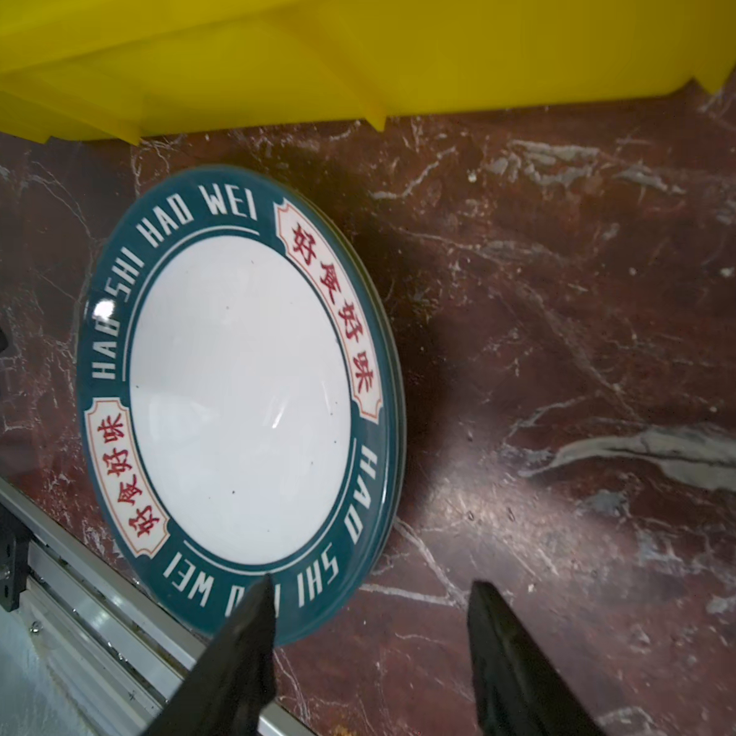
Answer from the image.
**Question:** Which direction, right or left, would you tug the plate at (240, 385) to get it farther from the middle of the image? Answer in JSON.
**Answer:** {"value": "left"}

**Question:** If you swept your gaze across the photo from one side edge to the other, which edge, left or right, should you start from to reach the plate at (240, 385) as late as possible? Answer in JSON.
**Answer:** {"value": "right"}

